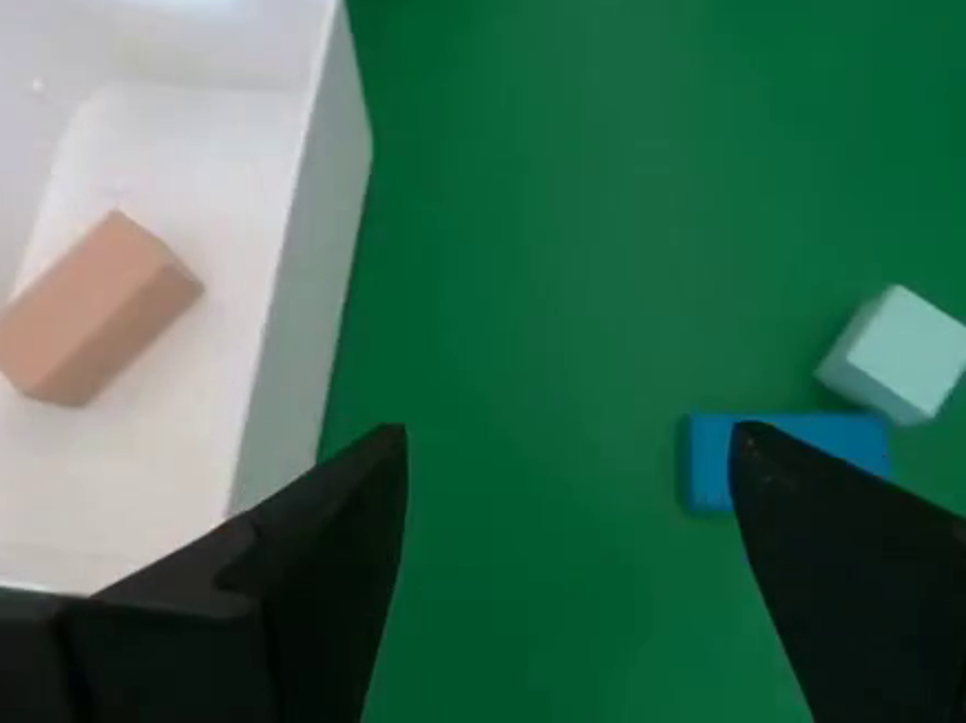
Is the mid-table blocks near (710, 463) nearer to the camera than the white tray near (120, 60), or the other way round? mid-table blocks
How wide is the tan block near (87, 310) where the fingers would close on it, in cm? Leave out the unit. 4.0
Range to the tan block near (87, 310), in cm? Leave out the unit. 22.3
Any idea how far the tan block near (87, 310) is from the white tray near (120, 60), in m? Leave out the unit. 0.105
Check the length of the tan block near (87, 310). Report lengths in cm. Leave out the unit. 6.2
